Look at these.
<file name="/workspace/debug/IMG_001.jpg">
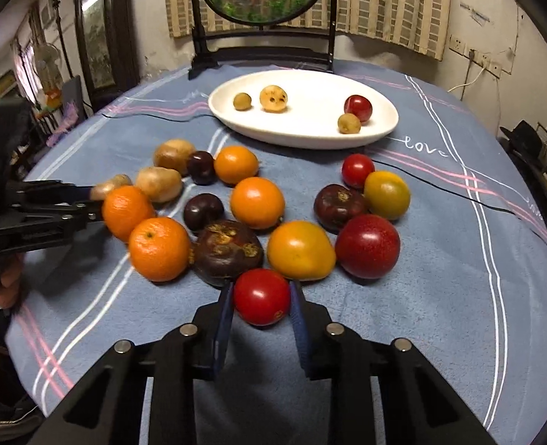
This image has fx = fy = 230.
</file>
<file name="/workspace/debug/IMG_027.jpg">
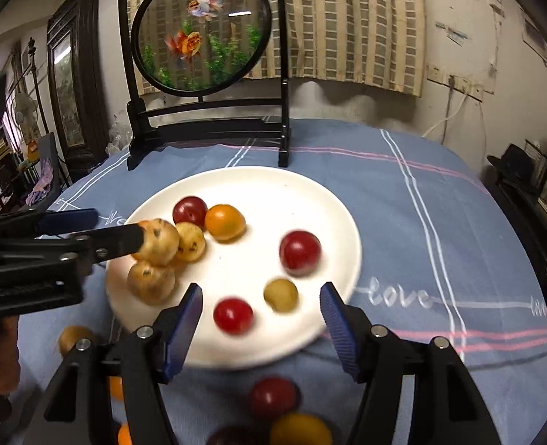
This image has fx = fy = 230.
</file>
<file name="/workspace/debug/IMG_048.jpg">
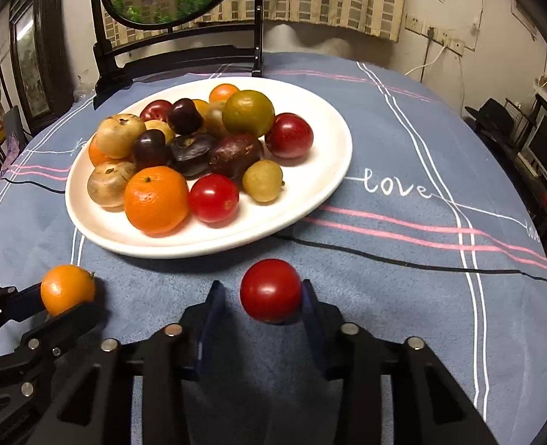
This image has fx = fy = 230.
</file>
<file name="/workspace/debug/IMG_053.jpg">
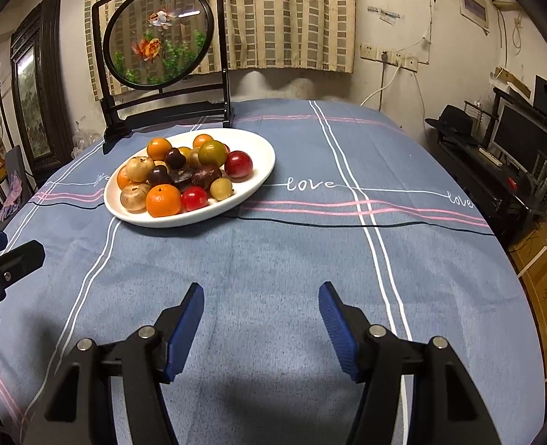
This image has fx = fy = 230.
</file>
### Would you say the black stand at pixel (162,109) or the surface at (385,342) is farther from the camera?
the black stand at pixel (162,109)

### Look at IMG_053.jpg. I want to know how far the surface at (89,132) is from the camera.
42.3 inches

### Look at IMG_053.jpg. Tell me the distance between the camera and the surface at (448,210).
9.8 inches

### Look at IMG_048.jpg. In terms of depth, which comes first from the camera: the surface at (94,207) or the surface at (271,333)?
the surface at (271,333)

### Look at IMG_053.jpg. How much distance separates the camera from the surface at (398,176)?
12.2 inches

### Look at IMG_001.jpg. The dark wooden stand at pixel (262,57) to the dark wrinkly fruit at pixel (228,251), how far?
21.3 inches

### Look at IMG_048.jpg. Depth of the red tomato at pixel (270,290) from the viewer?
3.9 inches

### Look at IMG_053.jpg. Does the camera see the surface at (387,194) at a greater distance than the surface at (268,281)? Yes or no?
yes

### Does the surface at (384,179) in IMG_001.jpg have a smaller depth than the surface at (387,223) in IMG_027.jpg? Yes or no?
yes

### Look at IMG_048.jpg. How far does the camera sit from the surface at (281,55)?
17.6 inches

